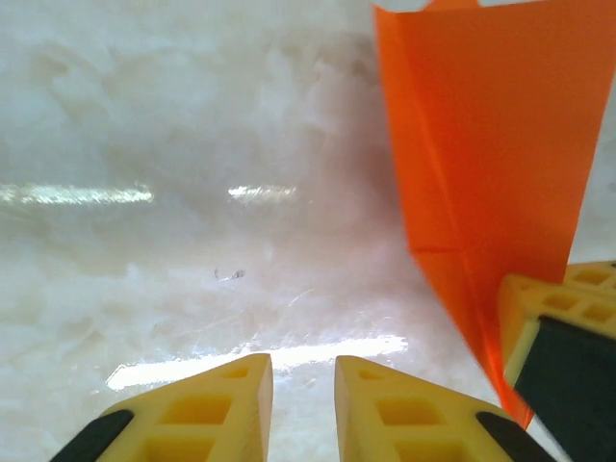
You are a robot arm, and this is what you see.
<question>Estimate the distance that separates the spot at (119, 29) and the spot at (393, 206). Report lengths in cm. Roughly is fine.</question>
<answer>14 cm</answer>
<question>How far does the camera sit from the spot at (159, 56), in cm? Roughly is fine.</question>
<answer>15 cm</answer>
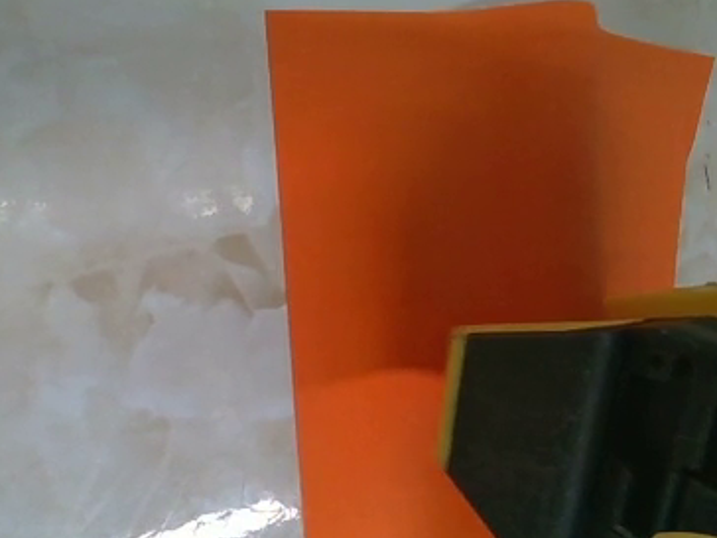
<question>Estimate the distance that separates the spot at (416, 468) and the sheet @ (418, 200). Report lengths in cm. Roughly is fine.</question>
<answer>8 cm</answer>
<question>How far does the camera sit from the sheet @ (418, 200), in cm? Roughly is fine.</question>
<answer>22 cm</answer>
